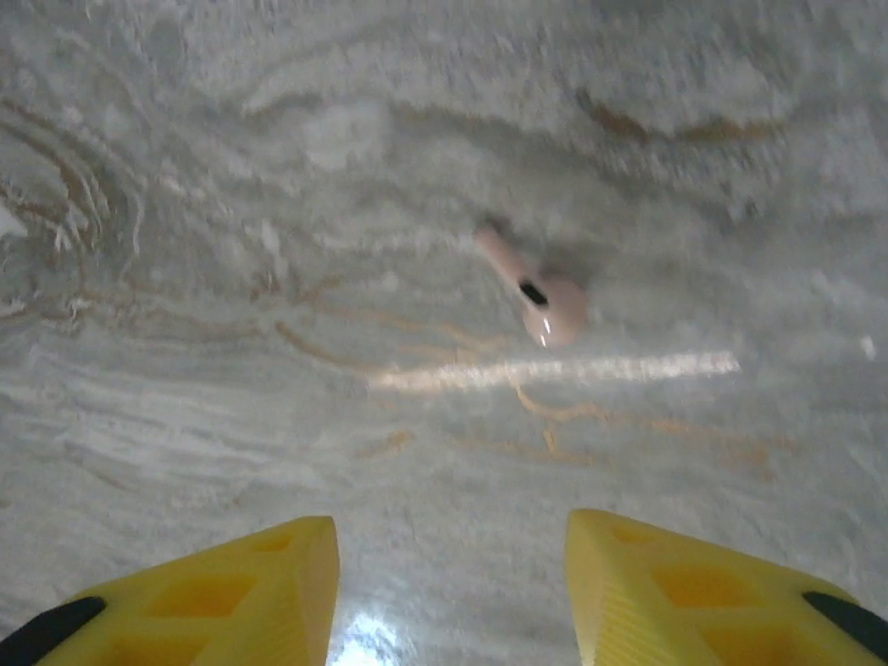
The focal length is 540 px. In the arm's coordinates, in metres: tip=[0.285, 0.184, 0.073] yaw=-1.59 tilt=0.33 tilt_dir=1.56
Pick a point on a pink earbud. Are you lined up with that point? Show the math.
Pink earbud: pixel (540, 294)
Spot straight below the gripper: (521, 373)
Offset right in the picture: about 0.006 m
Offset up in the picture: about 0.027 m
Picture right, in the arm's axes = (cos(yaw), sin(yaw)) = (cos(-1.59), sin(-1.59)) = (-0.019, -1.000)
Picture up, in the arm's axes = (-sin(yaw), cos(yaw)) = (1.000, -0.019)
Move = offset right * picture right + offset up * picture up = 0.006 * (-0.019, -1.000) + 0.027 * (1.000, -0.019) = (0.027, -0.007) m
New position = tip + move = (0.285, 0.184) + (0.027, -0.007) = (0.312, 0.177) m
Length of the move = sqrt(0.027^2 + (-0.007)^2) = 0.028 m
Lined up (within 0.02 m)? 0.028 >= 0.02, so no
